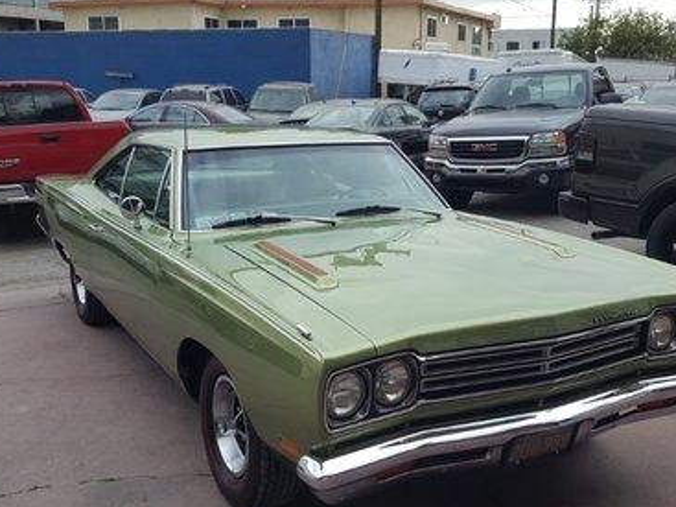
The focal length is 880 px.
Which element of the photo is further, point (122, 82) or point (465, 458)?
point (122, 82)

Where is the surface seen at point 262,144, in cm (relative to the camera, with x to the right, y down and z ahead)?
(-42, -60, 482)

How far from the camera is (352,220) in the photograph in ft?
14.7

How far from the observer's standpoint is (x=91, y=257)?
217 inches

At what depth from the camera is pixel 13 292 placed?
7798mm

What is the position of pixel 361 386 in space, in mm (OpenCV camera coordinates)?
(81, 449, 2965)

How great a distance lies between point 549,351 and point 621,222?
4.57 metres

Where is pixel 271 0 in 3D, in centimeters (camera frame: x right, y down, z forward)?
(-293, -1116, 3869)

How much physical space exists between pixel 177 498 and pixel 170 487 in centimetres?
12

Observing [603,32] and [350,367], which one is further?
[603,32]

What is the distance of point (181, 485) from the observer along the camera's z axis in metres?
3.96

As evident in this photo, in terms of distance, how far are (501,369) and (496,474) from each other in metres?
1.05

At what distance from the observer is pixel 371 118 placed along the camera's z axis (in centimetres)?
1374

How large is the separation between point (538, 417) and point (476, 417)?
0.73 feet

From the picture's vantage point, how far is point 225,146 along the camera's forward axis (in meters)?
4.73

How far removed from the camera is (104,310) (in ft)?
21.0

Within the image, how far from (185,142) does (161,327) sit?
3.55 ft

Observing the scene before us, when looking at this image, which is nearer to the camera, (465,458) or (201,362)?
(465,458)

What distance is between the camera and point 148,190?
4.96 meters

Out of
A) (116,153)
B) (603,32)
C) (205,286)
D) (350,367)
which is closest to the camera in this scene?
(350,367)

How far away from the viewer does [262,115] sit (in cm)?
1867

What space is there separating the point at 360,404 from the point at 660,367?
1390 millimetres

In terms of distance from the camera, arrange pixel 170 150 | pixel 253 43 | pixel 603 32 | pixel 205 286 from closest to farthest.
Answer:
pixel 205 286
pixel 170 150
pixel 253 43
pixel 603 32
